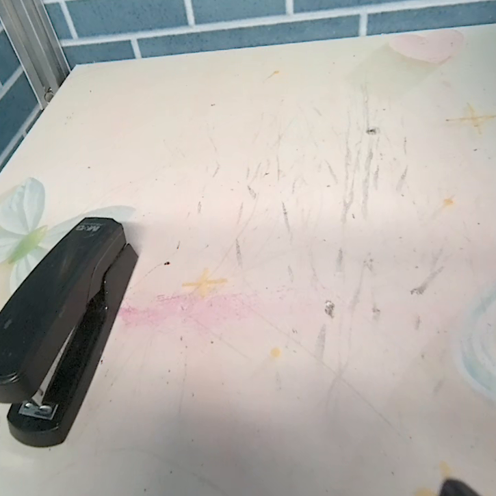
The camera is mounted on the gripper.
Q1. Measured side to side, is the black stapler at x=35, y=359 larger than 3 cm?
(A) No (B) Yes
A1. B

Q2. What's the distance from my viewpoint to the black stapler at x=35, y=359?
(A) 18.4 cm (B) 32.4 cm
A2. A

